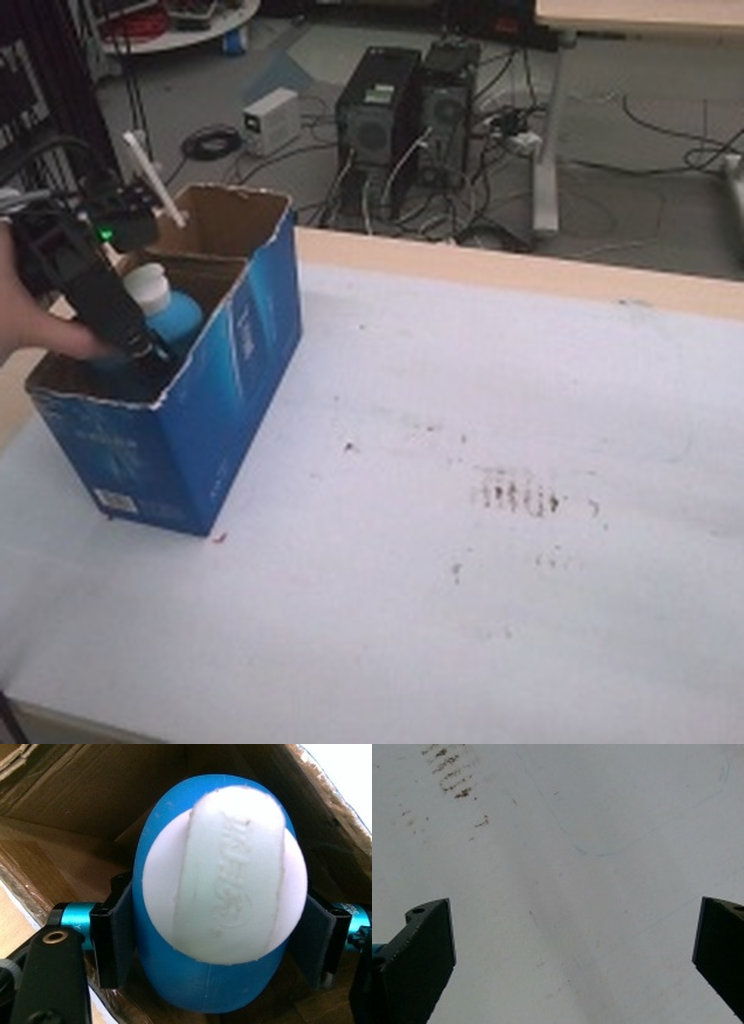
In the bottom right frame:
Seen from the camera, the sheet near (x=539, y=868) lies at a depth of 11 in.
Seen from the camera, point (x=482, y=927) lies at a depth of 10 in.
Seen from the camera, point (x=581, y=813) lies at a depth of 11 in.
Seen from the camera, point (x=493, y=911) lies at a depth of 10 in.
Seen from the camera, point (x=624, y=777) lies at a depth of 12 in.
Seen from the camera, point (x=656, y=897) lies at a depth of 11 in.
